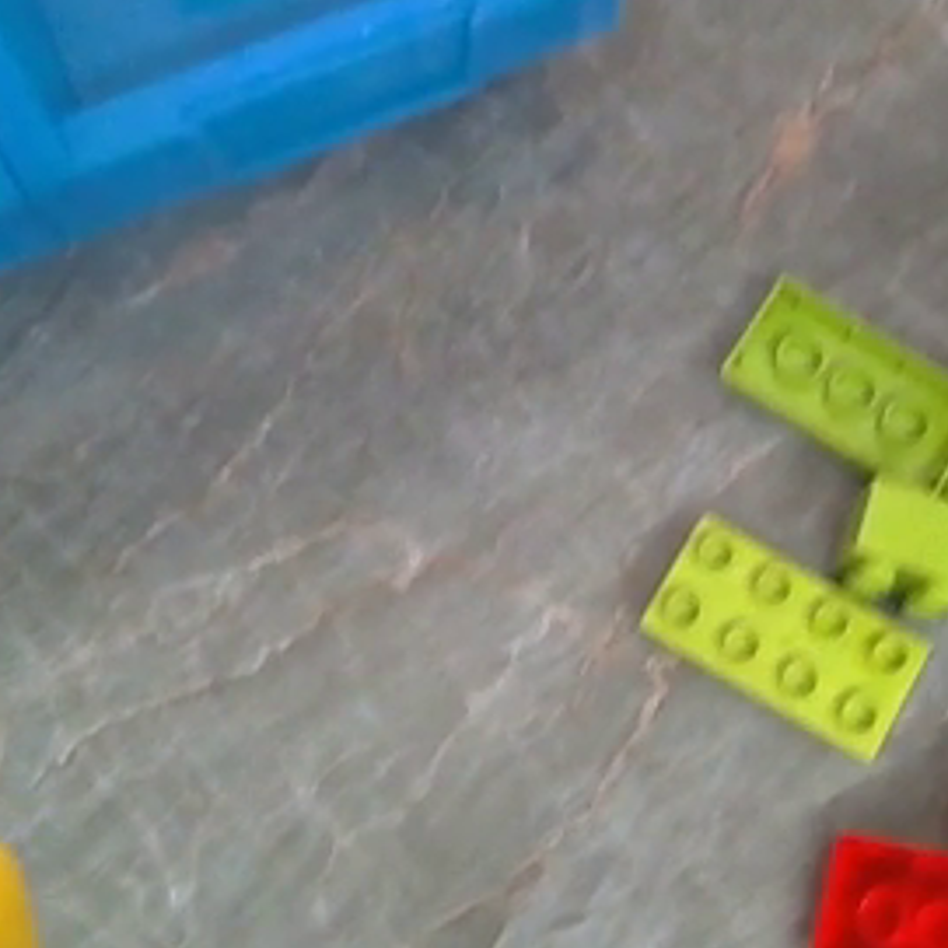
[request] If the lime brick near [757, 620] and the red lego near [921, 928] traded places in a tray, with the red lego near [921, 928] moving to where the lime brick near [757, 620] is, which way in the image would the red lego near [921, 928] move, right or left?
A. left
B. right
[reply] A
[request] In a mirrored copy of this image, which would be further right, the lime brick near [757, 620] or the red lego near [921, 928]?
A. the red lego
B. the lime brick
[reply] B
